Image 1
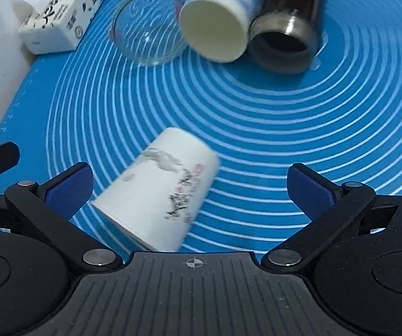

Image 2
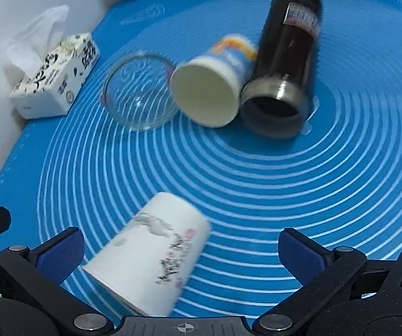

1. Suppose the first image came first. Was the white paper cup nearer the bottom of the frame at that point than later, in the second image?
no
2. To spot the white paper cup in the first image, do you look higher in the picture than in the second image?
yes
